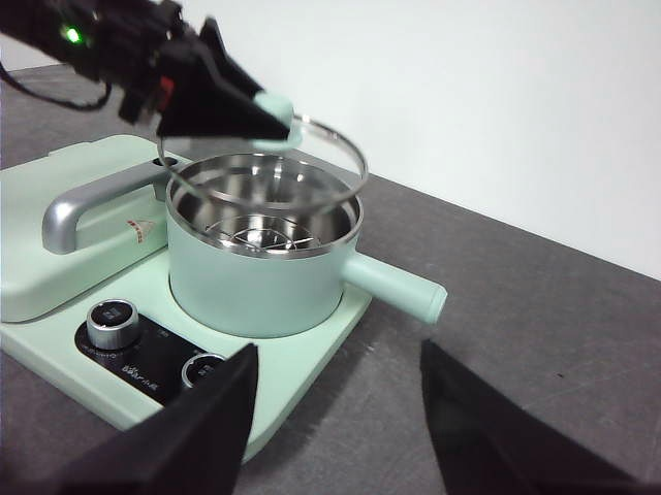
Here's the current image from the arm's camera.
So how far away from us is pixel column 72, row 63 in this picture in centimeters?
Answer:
28.3 centimeters
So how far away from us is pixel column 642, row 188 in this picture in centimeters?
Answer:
63.3 centimeters
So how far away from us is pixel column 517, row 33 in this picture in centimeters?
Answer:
62.1 centimeters
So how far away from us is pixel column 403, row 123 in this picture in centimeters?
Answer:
73.9 centimeters
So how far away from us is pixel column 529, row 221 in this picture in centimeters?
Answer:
71.7 centimeters
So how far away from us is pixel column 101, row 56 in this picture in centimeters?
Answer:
27.9 centimeters
